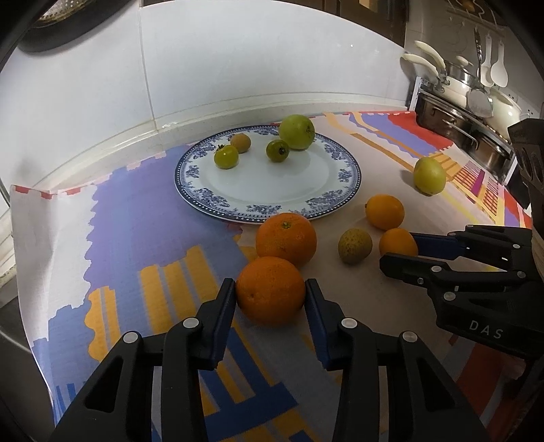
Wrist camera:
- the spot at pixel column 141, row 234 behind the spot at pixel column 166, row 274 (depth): 26 mm
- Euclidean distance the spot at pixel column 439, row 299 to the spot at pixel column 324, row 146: 246 mm
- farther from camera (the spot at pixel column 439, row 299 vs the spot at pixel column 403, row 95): The spot at pixel column 403, row 95
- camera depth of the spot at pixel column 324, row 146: 268 mm
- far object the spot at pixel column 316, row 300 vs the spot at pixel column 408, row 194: The spot at pixel column 408, row 194
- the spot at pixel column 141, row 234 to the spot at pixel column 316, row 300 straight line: 165 mm
